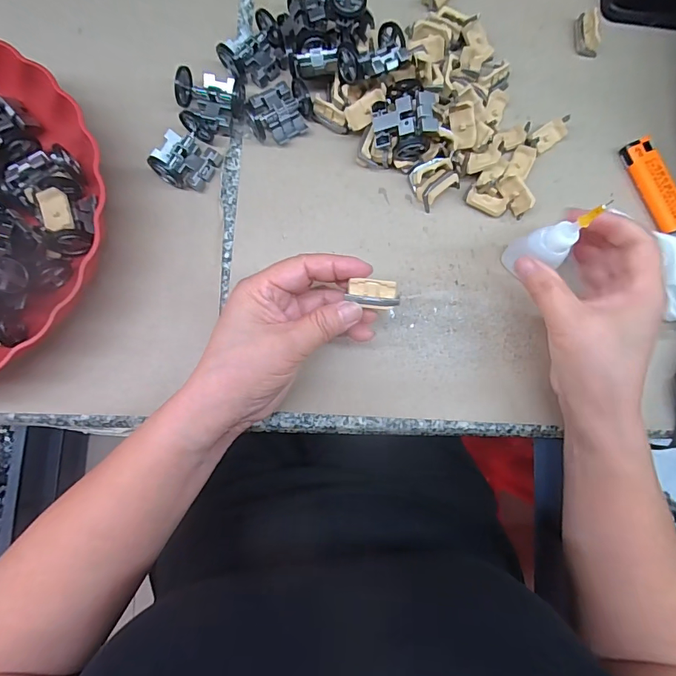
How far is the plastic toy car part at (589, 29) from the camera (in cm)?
35.3
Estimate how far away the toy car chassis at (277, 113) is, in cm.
31.9
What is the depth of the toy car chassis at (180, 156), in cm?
31.1
